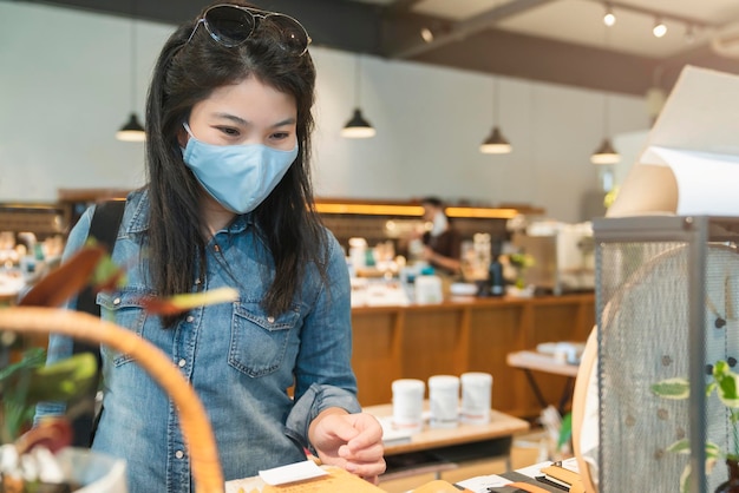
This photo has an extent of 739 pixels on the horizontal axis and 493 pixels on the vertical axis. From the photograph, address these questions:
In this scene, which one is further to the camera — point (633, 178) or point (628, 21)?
point (628, 21)

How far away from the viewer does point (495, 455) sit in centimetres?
288

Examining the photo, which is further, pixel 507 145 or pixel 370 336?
pixel 507 145

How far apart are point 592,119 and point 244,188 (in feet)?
34.3

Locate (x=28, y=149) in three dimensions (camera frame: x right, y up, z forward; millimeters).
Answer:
(-3525, 1008, 6992)

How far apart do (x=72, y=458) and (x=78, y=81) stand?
7.49 meters

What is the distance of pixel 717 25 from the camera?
8883 mm

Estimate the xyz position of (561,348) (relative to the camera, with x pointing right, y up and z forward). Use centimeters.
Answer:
(125, -66, 439)

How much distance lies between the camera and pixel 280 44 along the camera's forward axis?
1.21m

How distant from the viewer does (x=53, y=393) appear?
1.70 feet

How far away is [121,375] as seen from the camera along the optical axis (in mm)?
1210

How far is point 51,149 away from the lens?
710cm

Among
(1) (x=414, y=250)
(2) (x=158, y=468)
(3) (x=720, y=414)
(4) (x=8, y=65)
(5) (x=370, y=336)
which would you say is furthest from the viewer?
(1) (x=414, y=250)

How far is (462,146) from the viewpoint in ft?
31.4

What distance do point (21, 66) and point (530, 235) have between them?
5482 mm

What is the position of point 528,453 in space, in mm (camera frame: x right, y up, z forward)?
(1195, -1560, 5086)

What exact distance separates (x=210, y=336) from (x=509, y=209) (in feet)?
29.6

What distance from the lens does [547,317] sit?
6.27m

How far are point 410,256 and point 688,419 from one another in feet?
27.2

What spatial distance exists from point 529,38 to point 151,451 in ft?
31.1

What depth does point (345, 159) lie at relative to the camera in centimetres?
871

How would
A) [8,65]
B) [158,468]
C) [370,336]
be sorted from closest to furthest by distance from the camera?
[158,468], [370,336], [8,65]

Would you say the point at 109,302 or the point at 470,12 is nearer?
the point at 109,302
